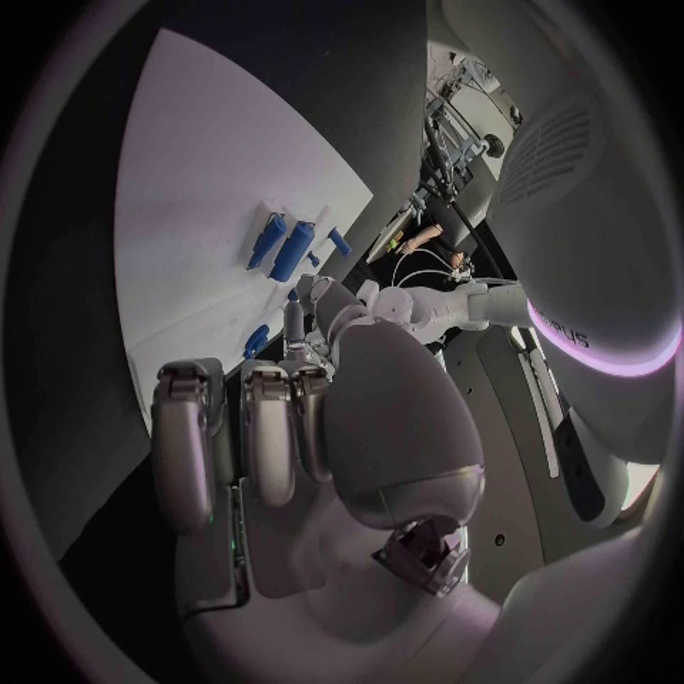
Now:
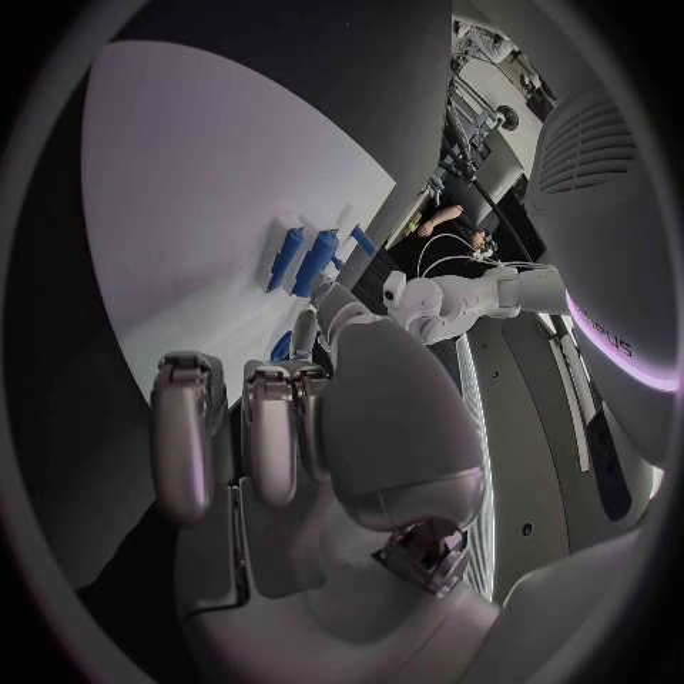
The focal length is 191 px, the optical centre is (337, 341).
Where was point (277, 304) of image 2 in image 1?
[256, 289]
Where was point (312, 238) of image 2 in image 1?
[292, 226]
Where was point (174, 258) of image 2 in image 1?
[176, 215]
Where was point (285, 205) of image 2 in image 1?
[270, 193]
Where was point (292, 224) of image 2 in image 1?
[275, 209]
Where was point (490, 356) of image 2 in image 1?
[464, 373]
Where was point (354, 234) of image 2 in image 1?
[331, 236]
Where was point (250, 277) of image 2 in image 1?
[234, 252]
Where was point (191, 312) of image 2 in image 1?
[181, 271]
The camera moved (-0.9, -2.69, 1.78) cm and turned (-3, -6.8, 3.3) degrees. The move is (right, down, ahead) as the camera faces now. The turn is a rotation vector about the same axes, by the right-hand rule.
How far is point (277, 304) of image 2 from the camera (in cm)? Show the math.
Same point in image 1: (256, 289)
Lens distortion: too large to triangulate
Depth by eye ≈ 23.2 cm
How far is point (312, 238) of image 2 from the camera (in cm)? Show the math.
Same point in image 1: (292, 226)
Lens distortion: too large to triangulate
Depth by eye ≈ 15.3 cm
